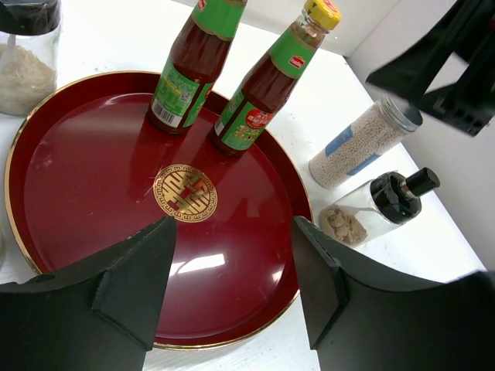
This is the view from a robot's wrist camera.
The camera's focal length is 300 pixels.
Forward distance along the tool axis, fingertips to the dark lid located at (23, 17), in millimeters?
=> About 141 millimeters along the axis.
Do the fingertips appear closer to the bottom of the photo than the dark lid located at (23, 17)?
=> Yes.
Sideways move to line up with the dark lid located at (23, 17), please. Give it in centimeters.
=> My estimate is 14.6 centimeters left.
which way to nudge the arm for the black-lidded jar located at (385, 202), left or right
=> Hmm, right.
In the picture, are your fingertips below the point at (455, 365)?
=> No.
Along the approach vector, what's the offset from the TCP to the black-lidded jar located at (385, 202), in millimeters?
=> Approx. 115 millimeters.
